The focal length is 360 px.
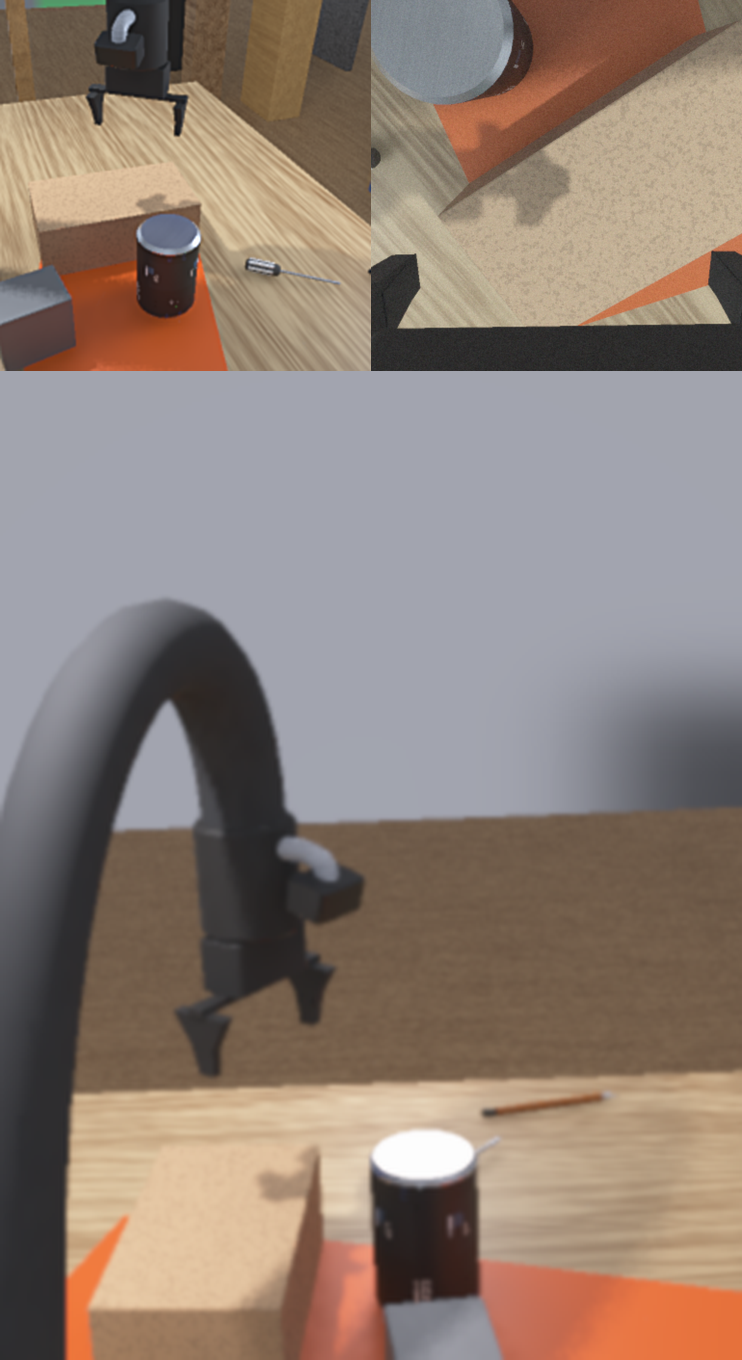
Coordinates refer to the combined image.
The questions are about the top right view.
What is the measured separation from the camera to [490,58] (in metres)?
0.17

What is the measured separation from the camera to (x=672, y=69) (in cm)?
20.3

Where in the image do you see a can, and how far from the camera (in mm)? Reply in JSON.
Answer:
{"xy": [444, 27], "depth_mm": 172}

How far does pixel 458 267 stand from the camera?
334mm

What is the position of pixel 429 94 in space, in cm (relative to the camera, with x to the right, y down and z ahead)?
(-6.4, -4.6, 18.1)

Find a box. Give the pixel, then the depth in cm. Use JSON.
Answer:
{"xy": [635, 183], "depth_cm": 22.3}

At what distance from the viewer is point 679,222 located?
0.753 feet

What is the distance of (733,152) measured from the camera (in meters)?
0.21

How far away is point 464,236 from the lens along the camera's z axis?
23.7 centimetres

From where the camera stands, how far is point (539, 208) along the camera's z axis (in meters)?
0.23

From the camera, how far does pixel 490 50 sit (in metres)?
0.17

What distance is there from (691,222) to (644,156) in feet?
0.18

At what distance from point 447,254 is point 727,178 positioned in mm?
242

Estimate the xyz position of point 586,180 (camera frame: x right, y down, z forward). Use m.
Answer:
(0.019, -0.003, 0.224)

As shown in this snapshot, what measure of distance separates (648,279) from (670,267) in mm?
17

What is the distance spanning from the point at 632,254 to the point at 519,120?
5.46 inches
